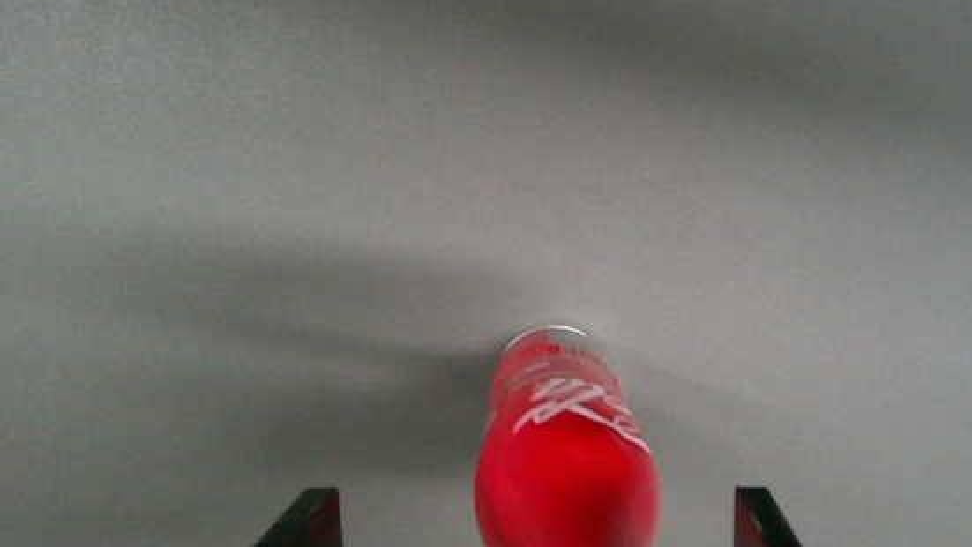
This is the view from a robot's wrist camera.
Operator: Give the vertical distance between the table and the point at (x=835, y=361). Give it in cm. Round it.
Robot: 0
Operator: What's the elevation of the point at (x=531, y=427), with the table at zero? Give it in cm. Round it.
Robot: 11
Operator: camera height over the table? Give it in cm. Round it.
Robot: 27
